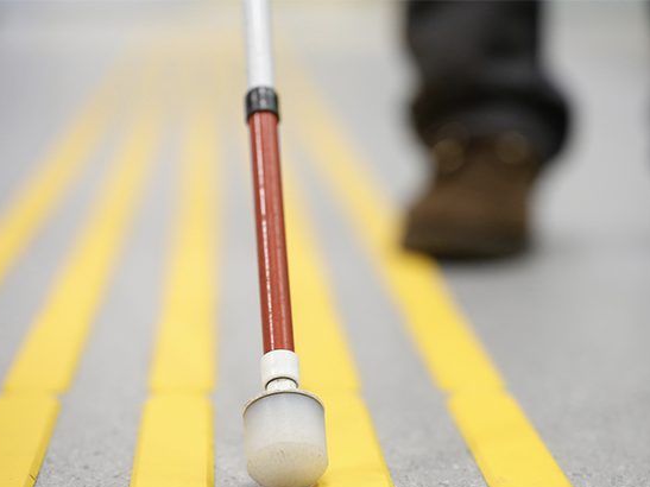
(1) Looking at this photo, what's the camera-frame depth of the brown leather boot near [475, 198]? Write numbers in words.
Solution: one hundred eight centimetres
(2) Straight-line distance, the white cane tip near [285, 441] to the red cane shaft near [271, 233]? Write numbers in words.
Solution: twelve centimetres
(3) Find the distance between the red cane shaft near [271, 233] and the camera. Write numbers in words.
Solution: sixty-three centimetres
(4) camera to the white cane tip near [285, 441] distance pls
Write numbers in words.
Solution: fifty-seven centimetres
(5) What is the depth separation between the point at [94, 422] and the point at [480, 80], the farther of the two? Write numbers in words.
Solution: forty-five centimetres
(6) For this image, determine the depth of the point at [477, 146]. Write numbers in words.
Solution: one hundred fifteen centimetres
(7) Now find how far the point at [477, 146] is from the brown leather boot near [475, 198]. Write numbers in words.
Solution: nine centimetres
